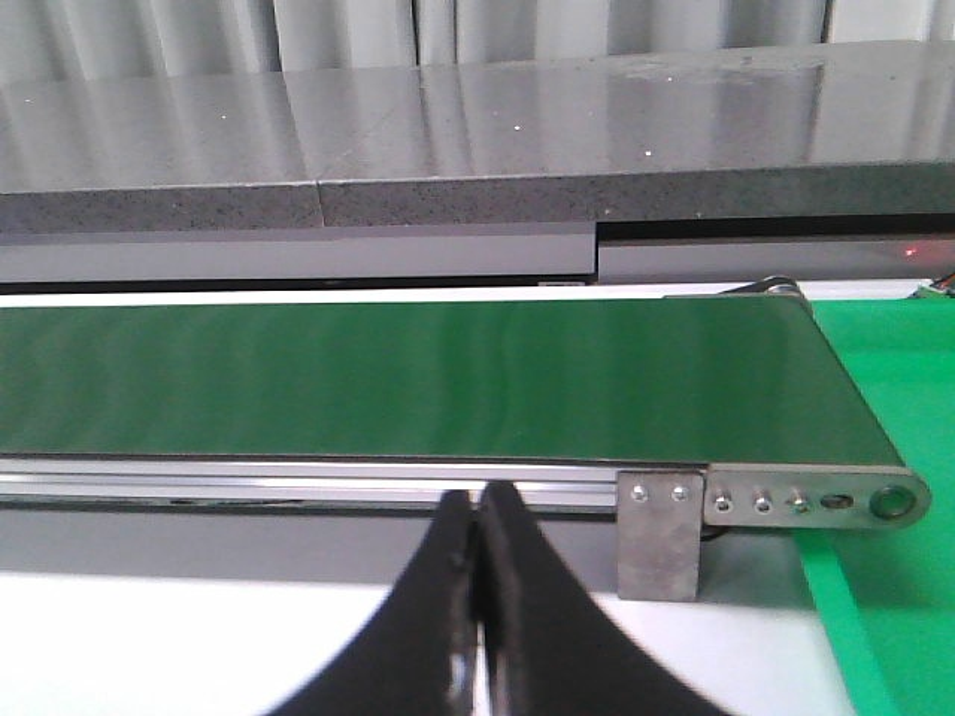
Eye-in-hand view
To grab the green tray at 896,375, do I steer left or right?
right
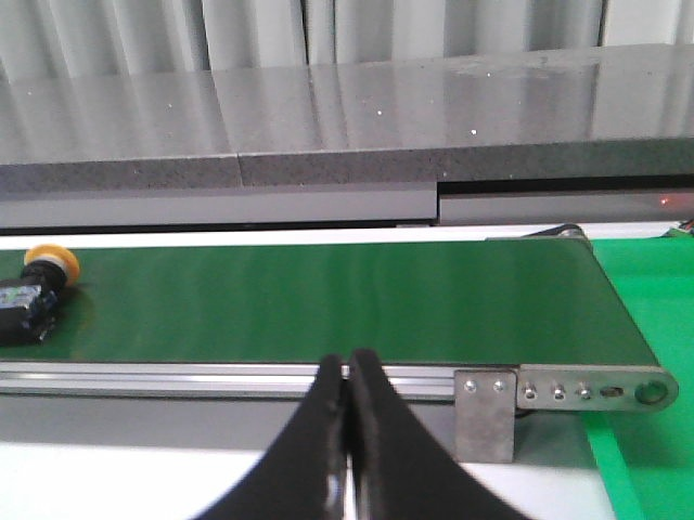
To grab the bracket at 485,412, do I steer left or right?
right
